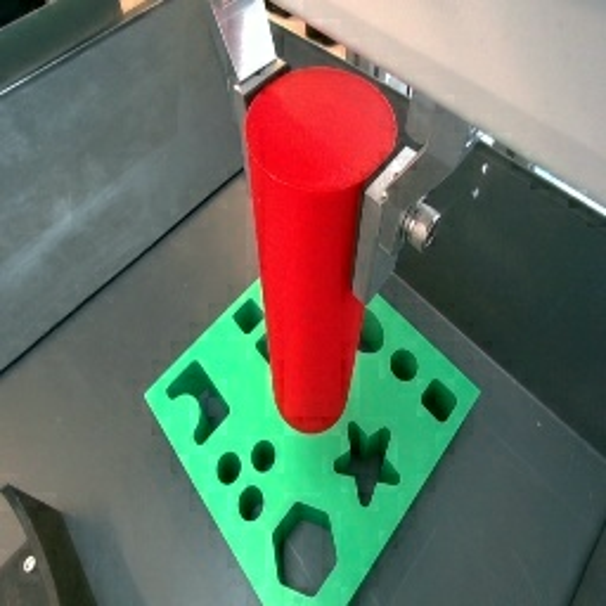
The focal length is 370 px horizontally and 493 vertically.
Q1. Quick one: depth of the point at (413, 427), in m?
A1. 0.332 metres, roughly.

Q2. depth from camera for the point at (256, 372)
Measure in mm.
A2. Around 368 millimetres.

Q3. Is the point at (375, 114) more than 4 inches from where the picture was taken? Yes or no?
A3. Yes

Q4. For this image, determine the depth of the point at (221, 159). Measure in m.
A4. It's roughly 0.566 metres from the lens.

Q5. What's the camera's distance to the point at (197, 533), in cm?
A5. The camera is 35.3 centimetres from the point at (197, 533).

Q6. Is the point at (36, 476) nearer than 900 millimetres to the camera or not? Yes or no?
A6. Yes

